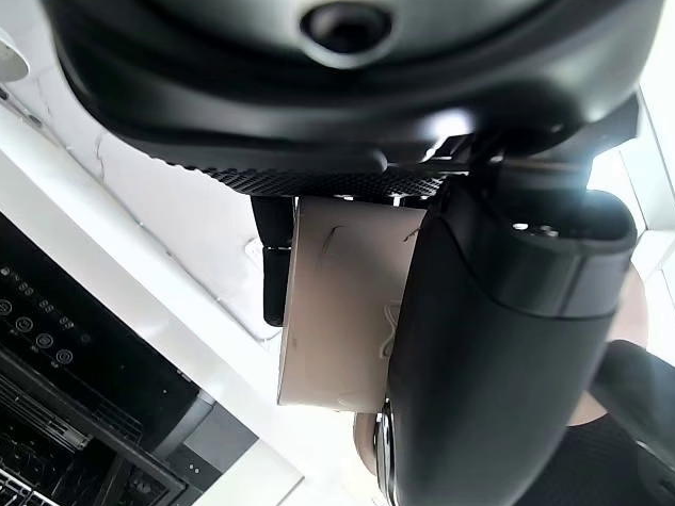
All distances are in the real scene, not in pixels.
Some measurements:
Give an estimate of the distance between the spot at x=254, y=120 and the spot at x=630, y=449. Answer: 15.9 cm
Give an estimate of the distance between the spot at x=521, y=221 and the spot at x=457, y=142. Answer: 1.9 cm
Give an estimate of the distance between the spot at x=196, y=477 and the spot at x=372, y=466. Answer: 40.9 cm
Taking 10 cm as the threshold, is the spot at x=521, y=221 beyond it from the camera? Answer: no
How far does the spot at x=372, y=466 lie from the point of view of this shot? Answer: 9.1 cm
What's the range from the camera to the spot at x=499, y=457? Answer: 6.2 cm
